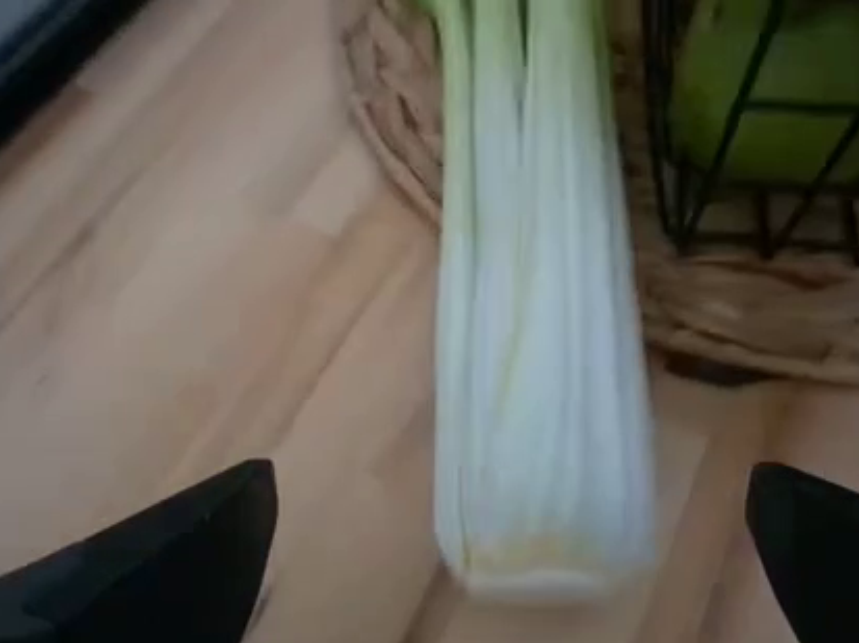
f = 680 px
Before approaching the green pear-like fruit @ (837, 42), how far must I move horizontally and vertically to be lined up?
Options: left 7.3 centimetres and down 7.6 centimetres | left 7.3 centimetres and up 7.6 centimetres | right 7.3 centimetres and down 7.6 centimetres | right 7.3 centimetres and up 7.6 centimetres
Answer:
right 7.3 centimetres and up 7.6 centimetres
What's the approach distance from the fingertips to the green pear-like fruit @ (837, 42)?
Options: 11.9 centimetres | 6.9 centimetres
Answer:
6.9 centimetres
